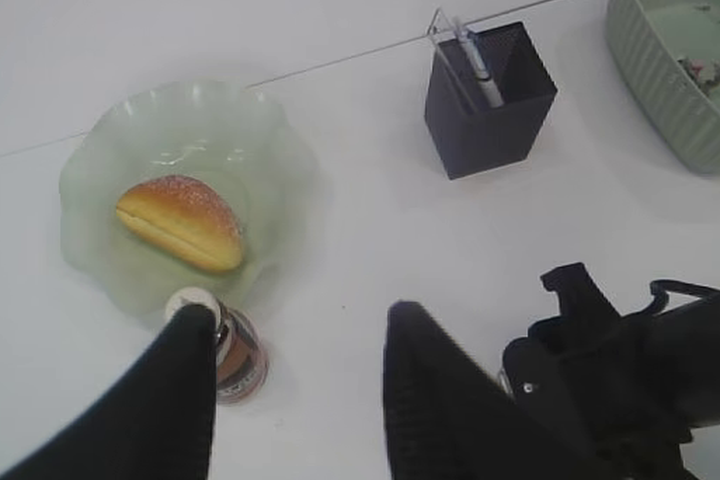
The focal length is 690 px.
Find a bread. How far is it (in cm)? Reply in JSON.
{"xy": [180, 222], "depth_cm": 54.8}
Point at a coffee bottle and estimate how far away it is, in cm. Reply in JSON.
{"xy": [239, 364], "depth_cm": 46.2}
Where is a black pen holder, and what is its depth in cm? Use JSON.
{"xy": [494, 115], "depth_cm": 52.3}
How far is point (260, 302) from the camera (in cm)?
57.5
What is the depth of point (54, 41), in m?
0.729
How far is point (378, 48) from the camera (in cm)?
68.5
